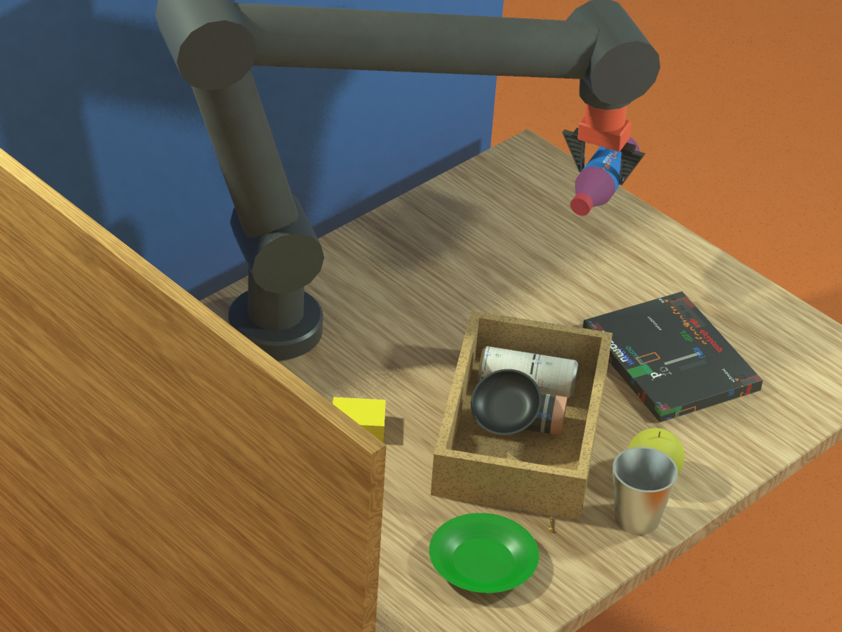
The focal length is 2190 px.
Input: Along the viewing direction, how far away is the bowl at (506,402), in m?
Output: Around 2.96 m
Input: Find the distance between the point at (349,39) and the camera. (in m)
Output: Around 2.81 m
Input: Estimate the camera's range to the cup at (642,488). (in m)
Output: Around 2.88 m
